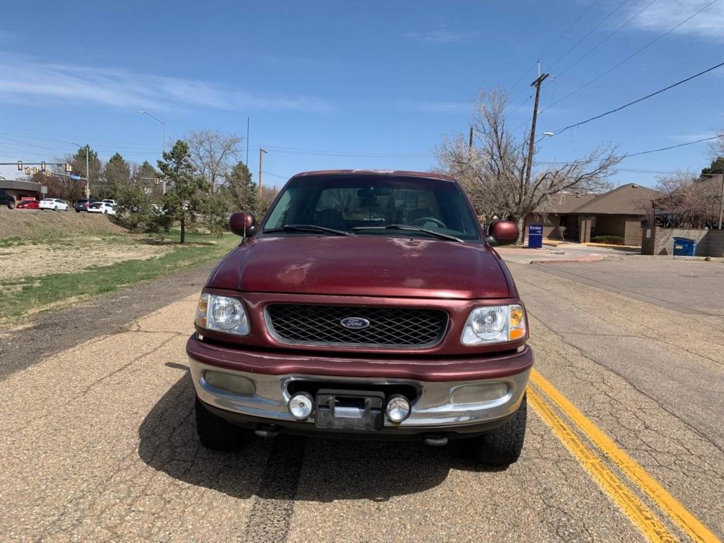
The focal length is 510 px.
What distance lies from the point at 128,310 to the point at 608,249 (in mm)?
35955

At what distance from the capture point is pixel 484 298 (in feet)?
8.68

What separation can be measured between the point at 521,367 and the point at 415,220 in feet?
5.36

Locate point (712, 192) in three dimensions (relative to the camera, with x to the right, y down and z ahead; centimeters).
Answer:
(2561, -575, 3734)

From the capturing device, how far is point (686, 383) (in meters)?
5.02

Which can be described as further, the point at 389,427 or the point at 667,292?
the point at 667,292

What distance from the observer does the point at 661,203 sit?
39812 mm

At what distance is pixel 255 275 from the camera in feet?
9.01

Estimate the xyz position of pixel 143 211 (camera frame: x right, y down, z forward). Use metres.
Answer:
(-12.16, -3.34, 28.42)

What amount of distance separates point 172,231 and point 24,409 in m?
38.7

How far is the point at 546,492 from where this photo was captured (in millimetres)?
2891

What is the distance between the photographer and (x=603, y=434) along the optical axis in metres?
3.71

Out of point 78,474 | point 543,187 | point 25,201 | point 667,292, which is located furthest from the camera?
point 25,201

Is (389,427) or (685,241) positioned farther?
(685,241)

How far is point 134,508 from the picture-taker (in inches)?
103

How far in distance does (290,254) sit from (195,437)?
1480 mm

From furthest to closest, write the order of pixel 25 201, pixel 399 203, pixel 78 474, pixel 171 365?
pixel 25 201 > pixel 171 365 > pixel 399 203 > pixel 78 474

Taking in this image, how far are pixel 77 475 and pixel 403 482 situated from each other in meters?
1.87

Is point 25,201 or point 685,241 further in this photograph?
point 25,201

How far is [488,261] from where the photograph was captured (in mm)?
3045

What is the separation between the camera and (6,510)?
8.45 ft

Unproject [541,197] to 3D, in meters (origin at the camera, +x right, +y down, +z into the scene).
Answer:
(11.99, -4.96, 34.16)

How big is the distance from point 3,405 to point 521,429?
379 cm
